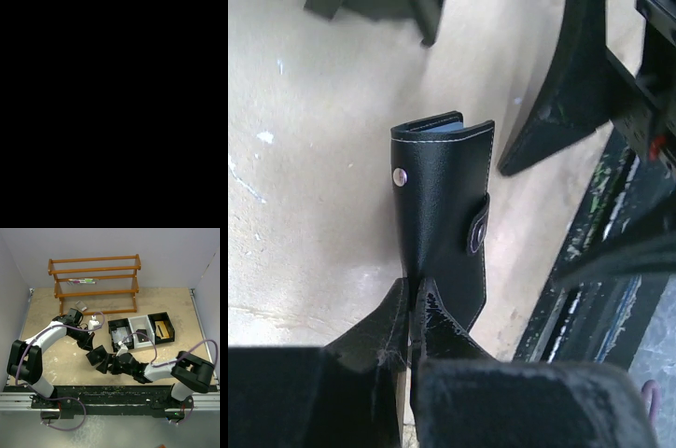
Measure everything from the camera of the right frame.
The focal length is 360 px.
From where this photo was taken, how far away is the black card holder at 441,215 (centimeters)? roughly 14 cm
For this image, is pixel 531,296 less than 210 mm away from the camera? no
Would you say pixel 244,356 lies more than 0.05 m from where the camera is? no
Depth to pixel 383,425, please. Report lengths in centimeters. roughly 6 cm
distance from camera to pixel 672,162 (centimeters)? roughly 20 cm
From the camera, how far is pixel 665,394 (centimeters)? roughly 41 cm
